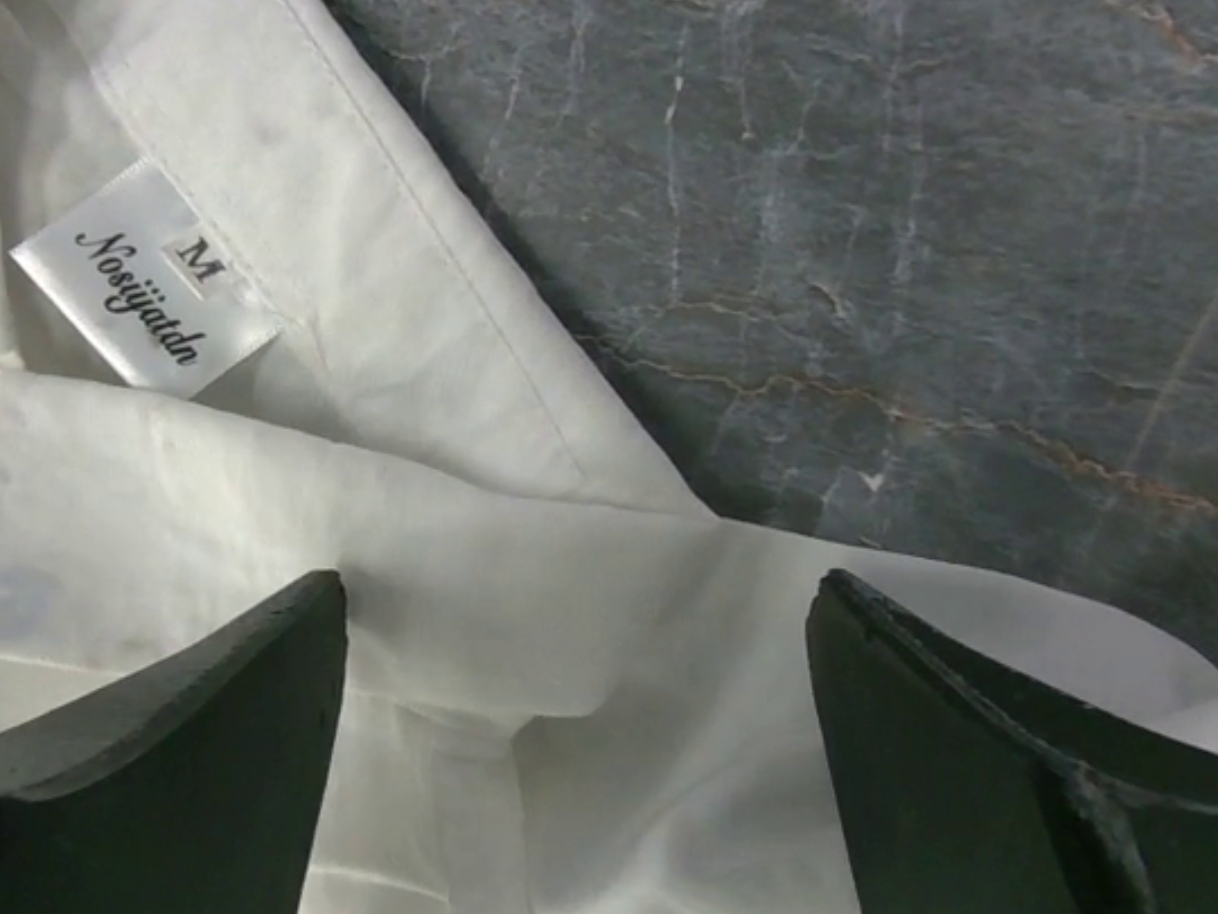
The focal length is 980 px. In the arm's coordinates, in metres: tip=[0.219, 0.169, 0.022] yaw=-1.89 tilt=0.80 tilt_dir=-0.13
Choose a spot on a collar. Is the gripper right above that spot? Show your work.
Collar: pixel (312, 186)
Going straight down, the gripper lands at: (575, 589)
Error right in the picture ≈ -0.042 m
Error up in the picture ≈ 0.062 m
Picture right, in the arm's axes = (cos(yaw), sin(yaw)) = (cos(-1.89), sin(-1.89)) = (-0.314, -0.949)
Picture up, in the arm's axes = (-sin(yaw), cos(yaw)) = (0.949, -0.314)
Move = error right * picture right + error up * picture up = -0.042 * (-0.314, -0.949) + 0.062 * (0.949, -0.314) = (0.072, 0.020) m
Target = tip + move = (0.219, 0.169) + (0.072, 0.020) = (0.291, 0.189) m
Length of the move = sqrt(0.072^2 + 0.020^2) = 0.075 m
Lined up (within 0.02 m)? 0.075 >= 0.02, so no
